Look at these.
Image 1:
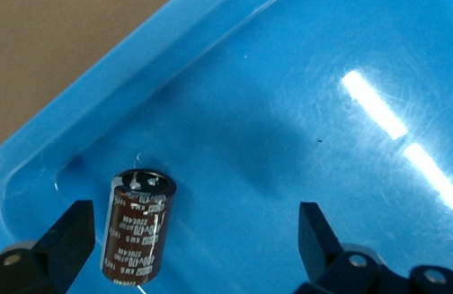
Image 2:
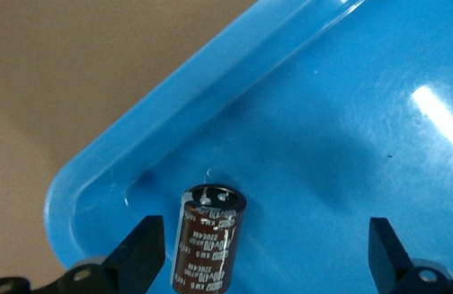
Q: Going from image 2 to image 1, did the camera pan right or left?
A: Right
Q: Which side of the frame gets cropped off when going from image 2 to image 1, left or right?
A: Left
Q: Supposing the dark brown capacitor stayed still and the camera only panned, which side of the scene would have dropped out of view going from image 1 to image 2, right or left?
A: Right
